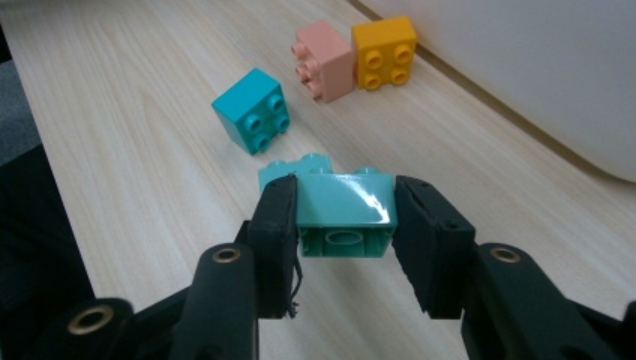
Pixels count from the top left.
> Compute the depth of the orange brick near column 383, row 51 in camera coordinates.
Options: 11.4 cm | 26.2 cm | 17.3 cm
17.3 cm
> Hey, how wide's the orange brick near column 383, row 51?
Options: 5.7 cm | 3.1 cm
3.1 cm
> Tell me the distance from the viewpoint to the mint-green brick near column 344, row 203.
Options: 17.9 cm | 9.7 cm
9.7 cm
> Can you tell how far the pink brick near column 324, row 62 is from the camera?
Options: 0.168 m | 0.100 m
0.168 m
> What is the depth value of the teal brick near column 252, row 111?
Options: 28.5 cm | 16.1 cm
16.1 cm
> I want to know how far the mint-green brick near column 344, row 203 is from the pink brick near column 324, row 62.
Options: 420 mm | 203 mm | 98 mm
98 mm
